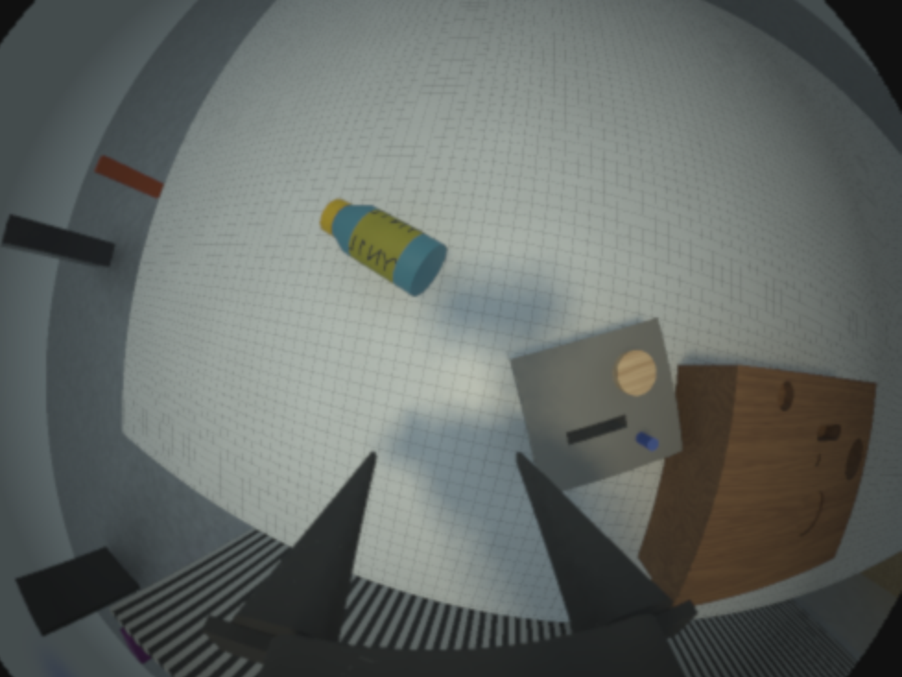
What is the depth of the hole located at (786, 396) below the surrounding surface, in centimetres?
0.9

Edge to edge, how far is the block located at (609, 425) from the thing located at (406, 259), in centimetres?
7.8

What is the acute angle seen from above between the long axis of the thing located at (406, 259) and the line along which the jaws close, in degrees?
34

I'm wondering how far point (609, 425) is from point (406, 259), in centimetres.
17.4

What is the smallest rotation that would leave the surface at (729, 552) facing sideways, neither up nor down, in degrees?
90

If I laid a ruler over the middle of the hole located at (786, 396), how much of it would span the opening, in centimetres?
1.9

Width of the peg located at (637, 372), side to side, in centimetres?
2.7

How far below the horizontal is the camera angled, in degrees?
81

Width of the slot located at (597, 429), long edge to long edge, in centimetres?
0.9

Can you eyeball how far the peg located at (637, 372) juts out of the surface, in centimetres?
0.9

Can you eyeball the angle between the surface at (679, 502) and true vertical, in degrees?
0

